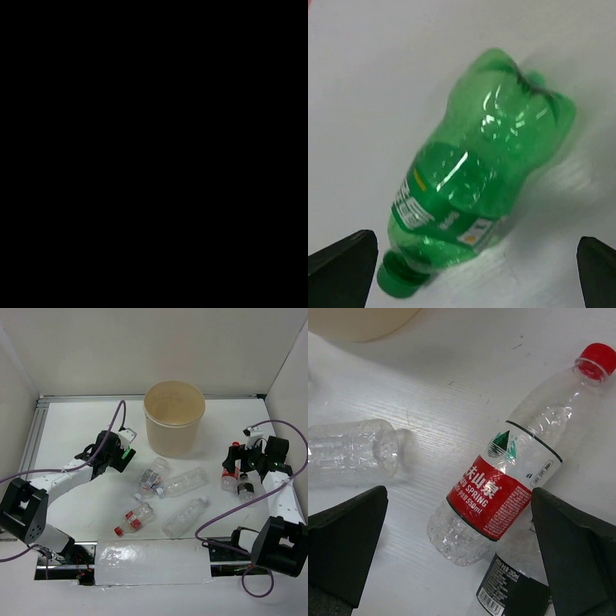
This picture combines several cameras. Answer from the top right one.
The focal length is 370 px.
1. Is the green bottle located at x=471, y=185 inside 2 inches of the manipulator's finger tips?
Yes.
